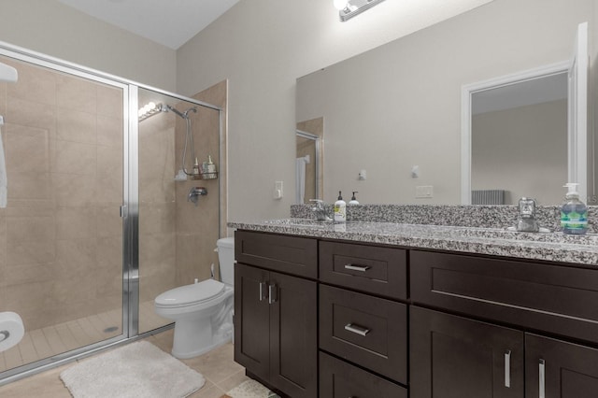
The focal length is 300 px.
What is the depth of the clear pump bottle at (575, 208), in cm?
99.7
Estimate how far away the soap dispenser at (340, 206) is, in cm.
165.7
